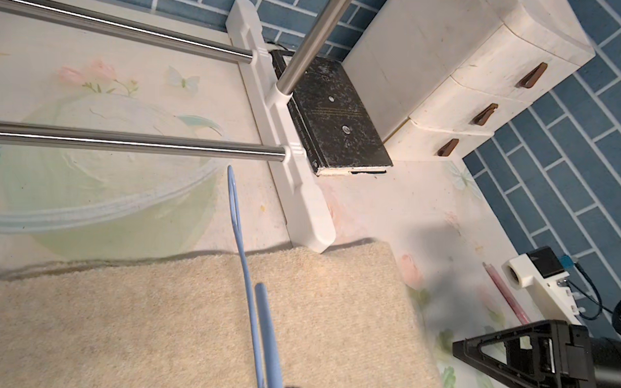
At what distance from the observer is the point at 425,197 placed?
0.608 m

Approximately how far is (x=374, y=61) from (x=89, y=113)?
1.432 ft

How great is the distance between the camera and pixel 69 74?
34.3cm

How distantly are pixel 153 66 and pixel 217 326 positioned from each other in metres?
0.306

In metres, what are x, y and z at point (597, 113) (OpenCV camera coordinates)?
(0.492, -0.130, 0.647)

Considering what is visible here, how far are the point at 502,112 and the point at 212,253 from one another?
54.8 centimetres

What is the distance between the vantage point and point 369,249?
0.436 meters

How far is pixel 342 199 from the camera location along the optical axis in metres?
0.487

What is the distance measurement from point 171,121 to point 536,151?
686 millimetres

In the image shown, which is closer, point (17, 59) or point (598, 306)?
point (17, 59)

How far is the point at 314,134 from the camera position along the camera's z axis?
1.622 ft

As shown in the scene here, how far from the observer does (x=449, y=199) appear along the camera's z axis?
0.652 metres

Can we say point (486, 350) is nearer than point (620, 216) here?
Yes

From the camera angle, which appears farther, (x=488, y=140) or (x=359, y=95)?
(x=488, y=140)

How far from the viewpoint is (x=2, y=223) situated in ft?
0.816

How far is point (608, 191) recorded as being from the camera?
0.640 meters

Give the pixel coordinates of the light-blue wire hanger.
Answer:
(269, 349)

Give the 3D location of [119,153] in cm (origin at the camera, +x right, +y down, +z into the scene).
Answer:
(-19.5, -3.8, 33.1)
